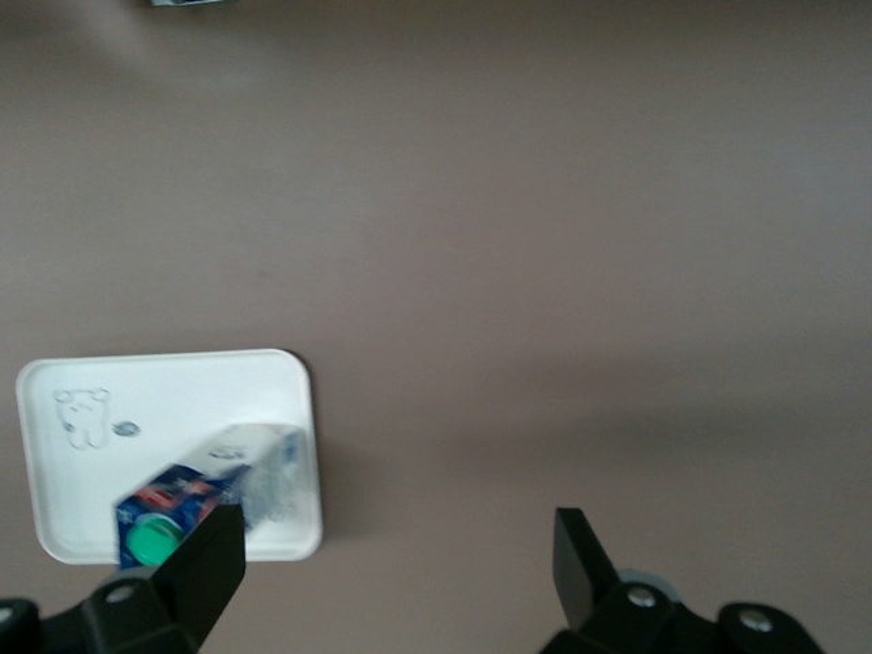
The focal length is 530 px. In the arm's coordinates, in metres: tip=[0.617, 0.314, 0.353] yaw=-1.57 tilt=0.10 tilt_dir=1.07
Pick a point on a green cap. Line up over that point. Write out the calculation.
Green cap: pixel (156, 537)
Spot straight below the gripper: (456, 364)
Gap right in the image ~ -0.192 m
Gap up in the image ~ -0.089 m
Image right, in the arm's axes = (cos(yaw), sin(yaw)) = (cos(-1.57), sin(-1.57)) = (0.001, -1.000)
Image up, in the arm's axes = (-sin(yaw), cos(yaw)) = (1.000, 0.001)
Move = gap right * image right + gap up * image up = -0.192 * (0.001, -1.000) + (-0.089) * (1.000, 0.001) = (-0.089, 0.192) m
New position = tip + move = (0.617, 0.314) + (-0.089, 0.192) = (0.528, 0.506) m
Distance to move = sqrt((-0.089)**2 + 0.192**2) = 0.212 m
Lined up before the move (within 0.02 m)? 0.212 >= 0.02, so no
